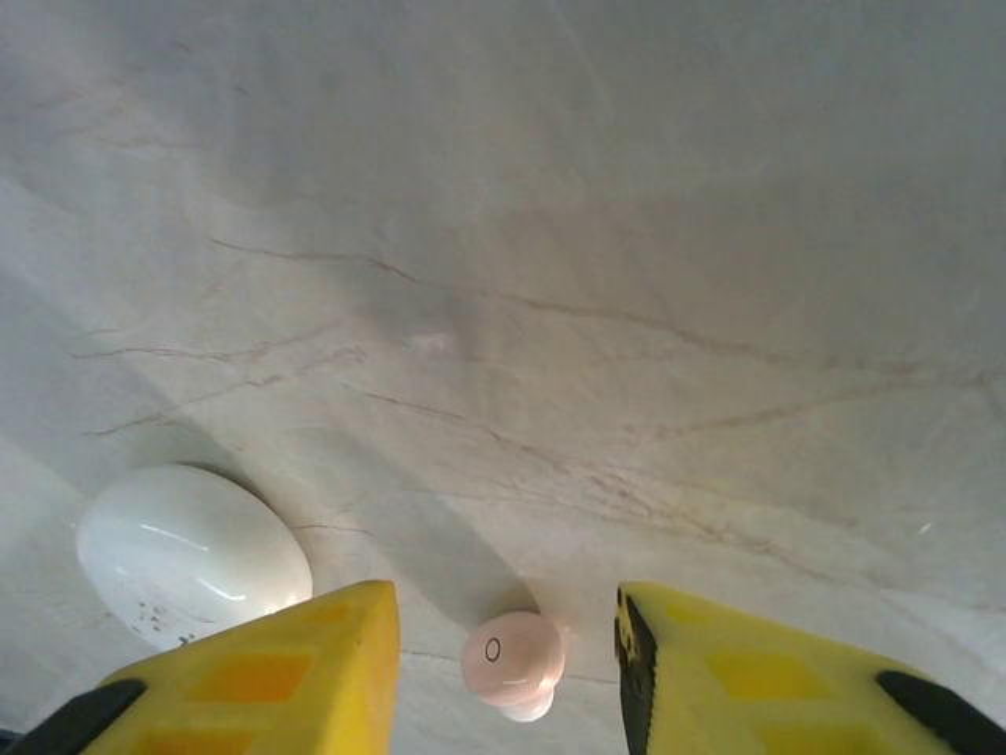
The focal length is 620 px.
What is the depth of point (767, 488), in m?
0.088
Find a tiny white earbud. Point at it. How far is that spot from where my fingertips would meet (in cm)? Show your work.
Where the fingertips would meet: at (505, 612), depth ≈ 9.3 cm
Tiny white earbud: at (514, 653), depth ≈ 11.1 cm
Forward = object depth - fingertip depth = 11.1 - 9.3 = 1.8 cm
Right of the fingertips ≈ 0.2 cm
Down from the fingertips ≈ 1.4 cm
Straight-line distance = √(forward² + right² + down²) = √(1.8² + 0.2² + 1.4²) = 2.3 cm
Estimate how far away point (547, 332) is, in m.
0.086
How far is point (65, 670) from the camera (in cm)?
21.5
